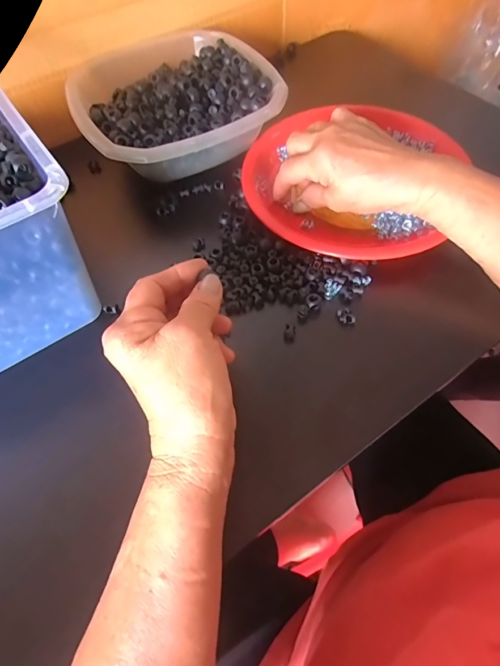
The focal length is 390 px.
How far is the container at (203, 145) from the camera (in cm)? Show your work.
Edges: (83, 136), (279, 73)
Real size ≈ 23.1 cm
Apparent size = √((279 − 83)² + (136 − 73)²) = 206 px
Distance from the camera = focal length × real size / apparent size = 390 × 23.1 / 206 = 43.7 cm
